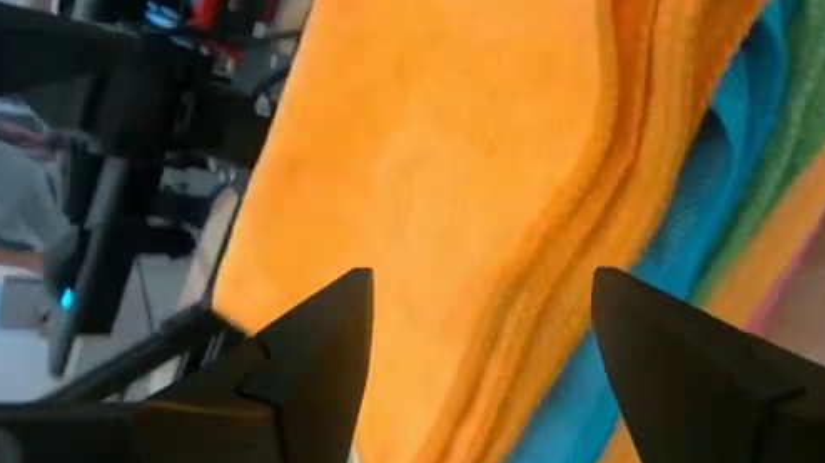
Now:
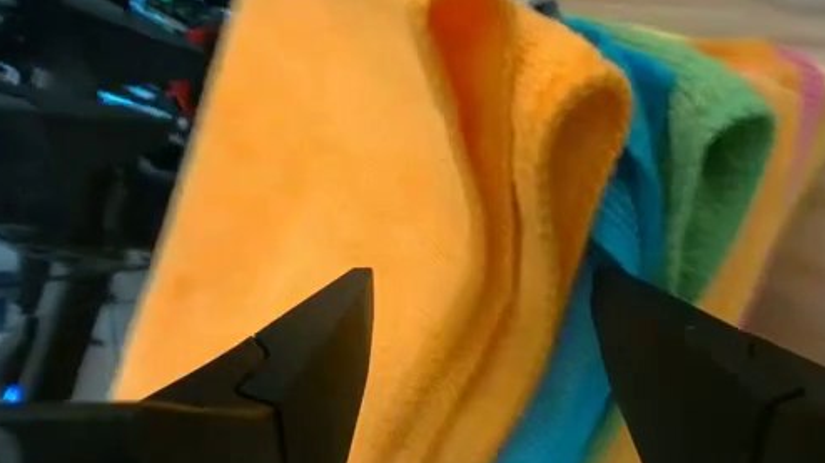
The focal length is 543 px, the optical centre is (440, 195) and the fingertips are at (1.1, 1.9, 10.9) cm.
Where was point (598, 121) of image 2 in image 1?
out of view
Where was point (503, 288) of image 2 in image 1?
[626, 154]
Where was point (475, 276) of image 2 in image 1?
[600, 141]
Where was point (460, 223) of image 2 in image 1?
[589, 91]
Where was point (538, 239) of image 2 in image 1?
[667, 106]
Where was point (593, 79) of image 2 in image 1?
out of view
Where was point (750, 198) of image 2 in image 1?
out of view
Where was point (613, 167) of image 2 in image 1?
[746, 33]
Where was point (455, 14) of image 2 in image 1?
out of view
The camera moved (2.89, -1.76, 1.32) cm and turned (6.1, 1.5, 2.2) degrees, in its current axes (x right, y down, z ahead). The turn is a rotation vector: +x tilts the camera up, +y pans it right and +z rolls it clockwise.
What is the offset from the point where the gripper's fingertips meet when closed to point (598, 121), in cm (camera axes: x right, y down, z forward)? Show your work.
In image 1: out of view, so can't triangulate
Depth: about 10.0 cm
Right of the camera = (x - centre x) * depth / focal length = (598 - 440) * 10.0 / 543 = 2.9 cm
Down from the camera = (y - centre y) * depth / focal length = (121 - 195) * 10.0 / 543 = -1.4 cm
Offset = (right, down, depth) - fingertips = (2.9, -1.4, 10.0) - (1.1, 1.9, 10.9) = (1.8, -3.3, -0.9) cm
Between the fingers? no
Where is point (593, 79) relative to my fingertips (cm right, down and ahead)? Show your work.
In image 1: out of view, so can't triangulate
Depth: about 9.5 cm
Right of the camera = (x - centre x) * depth / focal length = (593 - 440) * 9.5 / 543 = 2.7 cm
Down from the camera = (y - centre y) * depth / focal length = (79 - 195) * 9.5 / 543 = -2.0 cm
Offset = (right, down, depth) - fingertips = (2.7, -2.0, 9.5) - (1.1, 1.9, 10.9) = (1.6, -3.9, -1.4) cm
Between the fingers? no
